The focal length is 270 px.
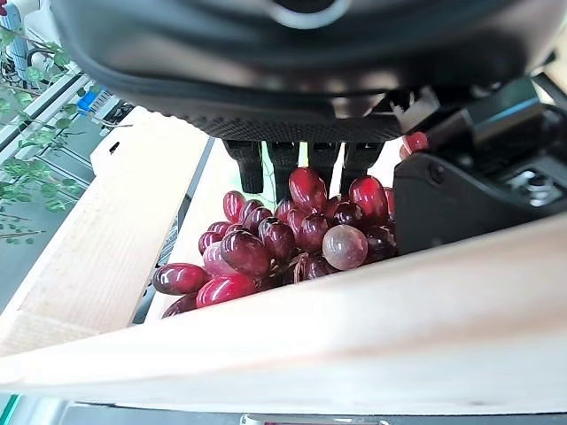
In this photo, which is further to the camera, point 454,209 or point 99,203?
point 99,203

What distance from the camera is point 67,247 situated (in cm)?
16.5

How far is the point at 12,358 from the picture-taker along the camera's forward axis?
0.368ft

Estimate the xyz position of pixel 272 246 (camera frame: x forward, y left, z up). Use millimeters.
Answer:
(127, 12, -12)

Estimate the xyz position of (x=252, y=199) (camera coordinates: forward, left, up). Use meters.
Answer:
(0.161, 0.026, 0.014)

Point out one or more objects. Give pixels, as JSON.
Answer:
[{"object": "red grapes", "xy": [283, 240]}]

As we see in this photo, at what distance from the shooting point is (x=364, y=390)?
85mm

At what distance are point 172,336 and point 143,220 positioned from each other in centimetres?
16.1

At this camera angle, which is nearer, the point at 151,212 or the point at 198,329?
the point at 198,329

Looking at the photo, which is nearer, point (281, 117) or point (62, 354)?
point (281, 117)

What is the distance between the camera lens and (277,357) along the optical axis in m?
0.064

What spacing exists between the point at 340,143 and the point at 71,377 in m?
0.132

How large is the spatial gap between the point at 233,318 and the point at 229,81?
0.055 metres

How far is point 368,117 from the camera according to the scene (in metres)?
0.066

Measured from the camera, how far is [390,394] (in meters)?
0.089

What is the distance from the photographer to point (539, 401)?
8.7 cm

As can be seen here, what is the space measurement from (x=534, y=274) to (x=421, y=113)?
3.7cm

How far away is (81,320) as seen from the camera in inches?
6.26
